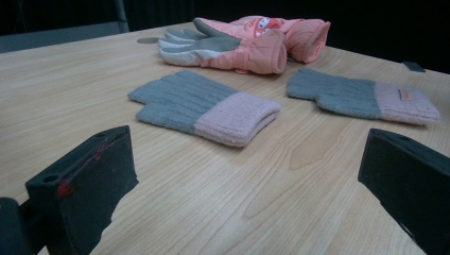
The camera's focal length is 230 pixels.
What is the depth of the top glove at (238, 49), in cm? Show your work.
Actual size ≈ 19.4 cm
Edges: (159, 46), (285, 52)
Apparent size = √((285 - 159)² + (52 - 46)²) = 126 px
Distance = focal length · actual size / apparent size = 230 · 19.4 / 126 = 35.4 cm
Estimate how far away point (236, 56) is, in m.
0.318
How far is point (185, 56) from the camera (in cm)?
33.6
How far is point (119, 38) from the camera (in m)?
0.469
